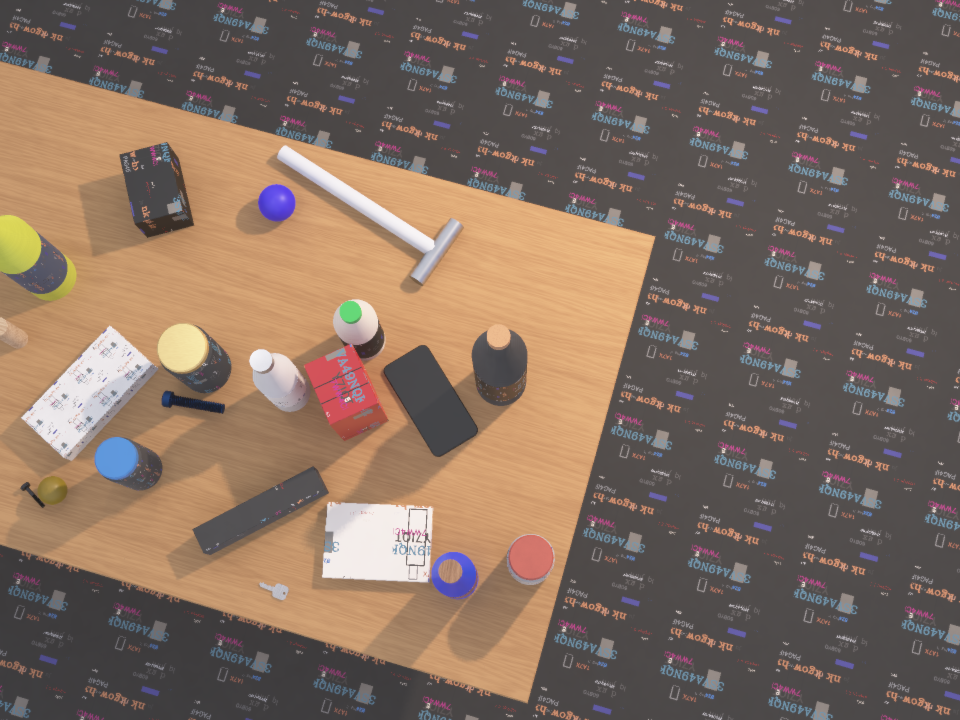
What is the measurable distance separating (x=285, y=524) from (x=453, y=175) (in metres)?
1.002

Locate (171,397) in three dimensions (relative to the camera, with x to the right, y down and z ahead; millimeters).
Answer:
(-460, 56, 1909)

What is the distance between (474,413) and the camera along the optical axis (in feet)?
6.271

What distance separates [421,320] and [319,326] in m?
0.155

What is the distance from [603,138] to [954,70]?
2.436 ft

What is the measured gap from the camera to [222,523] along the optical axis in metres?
1.842

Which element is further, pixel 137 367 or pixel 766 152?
pixel 766 152

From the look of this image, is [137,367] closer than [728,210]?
Yes

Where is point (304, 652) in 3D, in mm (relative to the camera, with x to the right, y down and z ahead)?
(-335, 558, 2444)

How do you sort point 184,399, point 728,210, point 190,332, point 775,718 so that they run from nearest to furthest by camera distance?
point 190,332 → point 184,399 → point 775,718 → point 728,210

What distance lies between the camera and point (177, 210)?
6.283 ft

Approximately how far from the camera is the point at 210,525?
184.2 centimetres

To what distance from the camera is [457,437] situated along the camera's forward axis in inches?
74.65

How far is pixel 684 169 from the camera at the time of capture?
262.5 centimetres

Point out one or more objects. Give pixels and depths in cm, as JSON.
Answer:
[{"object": "phone", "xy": [430, 400], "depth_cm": 190.9}, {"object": "box", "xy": [346, 392], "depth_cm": 176.7}]

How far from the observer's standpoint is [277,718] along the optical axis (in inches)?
95.28

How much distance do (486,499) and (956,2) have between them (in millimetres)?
1592

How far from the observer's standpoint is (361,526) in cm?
186.1
